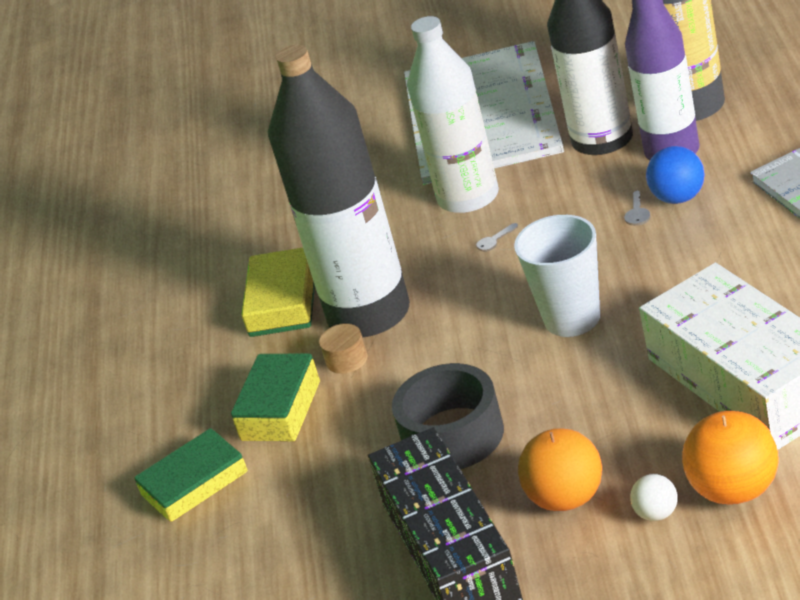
Which sits in front relative to the camera, the spot at pixel (321, 38) or the sponge seen at (190, 474)?
The sponge seen at (190, 474)

how far between the spot at pixel (245, 397) and the sponge seen at (190, 474)
In m, please.
0.1 meters

Tell me which of the bottle seen at (449, 122) and the box seen at (443, 521) sits nearer to the lens.
The box

How far does the ball seen at (675, 174) lie from the point of view of this shot, in m?
2.0 meters

The spot at pixel (589, 138) and the spot at pixel (683, 417): which one is nearer to the camera?
The spot at pixel (683, 417)

